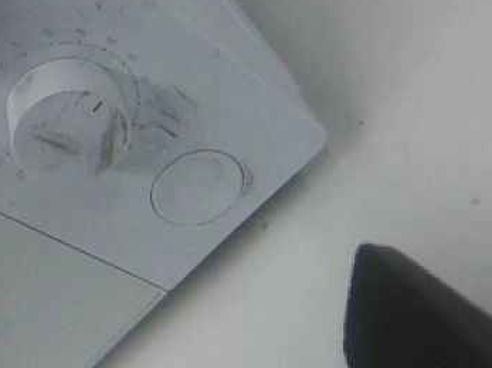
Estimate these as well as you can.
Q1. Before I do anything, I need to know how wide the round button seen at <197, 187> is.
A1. 3.6 centimetres

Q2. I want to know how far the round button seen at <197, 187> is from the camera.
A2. 26.1 centimetres

